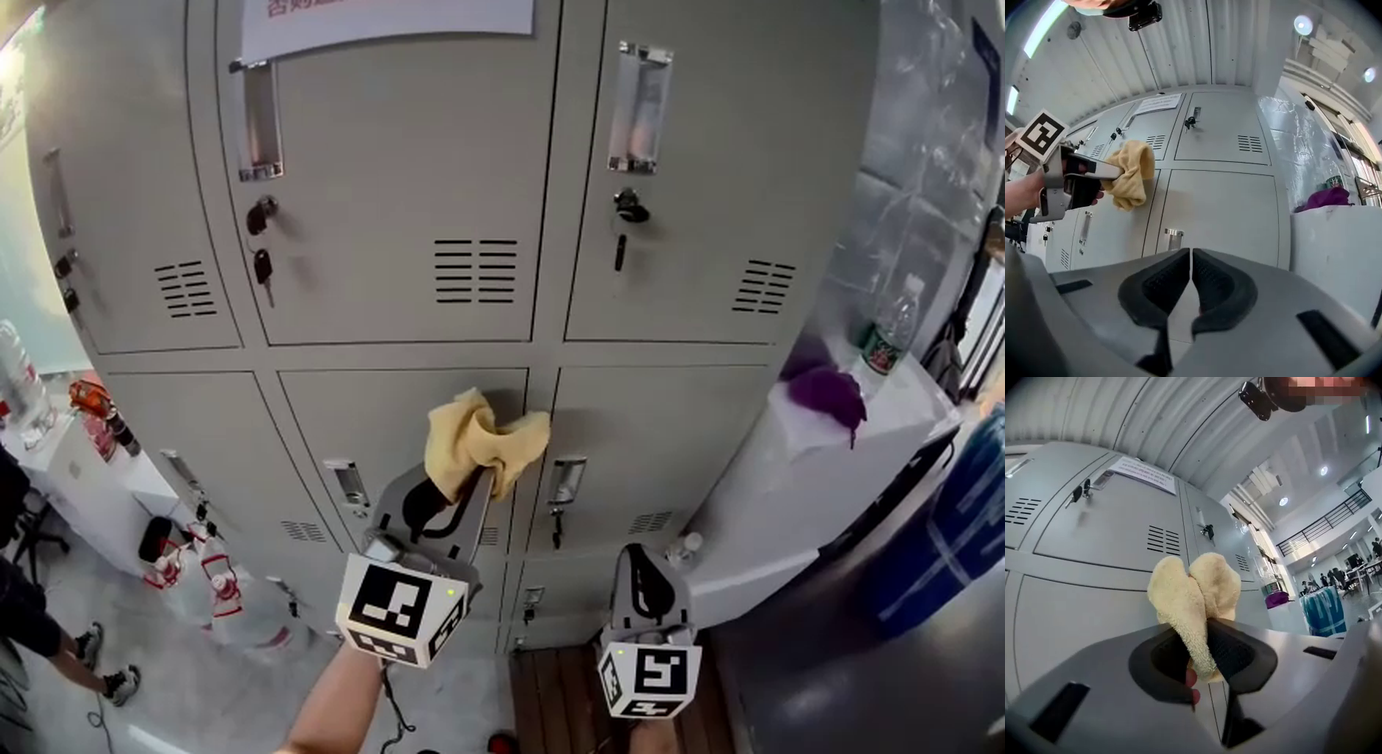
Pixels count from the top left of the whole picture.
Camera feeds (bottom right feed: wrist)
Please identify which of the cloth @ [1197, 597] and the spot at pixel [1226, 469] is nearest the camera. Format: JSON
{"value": "cloth @ [1197, 597]"}
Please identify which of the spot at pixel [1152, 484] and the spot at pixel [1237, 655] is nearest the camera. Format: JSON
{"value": "spot at pixel [1237, 655]"}
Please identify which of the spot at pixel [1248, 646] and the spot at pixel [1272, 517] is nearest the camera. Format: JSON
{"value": "spot at pixel [1248, 646]"}
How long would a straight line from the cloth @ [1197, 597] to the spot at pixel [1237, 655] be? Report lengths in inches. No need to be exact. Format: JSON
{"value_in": 2}
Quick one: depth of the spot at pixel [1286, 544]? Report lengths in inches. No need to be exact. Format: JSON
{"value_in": 192}
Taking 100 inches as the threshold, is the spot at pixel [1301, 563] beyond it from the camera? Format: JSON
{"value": true}
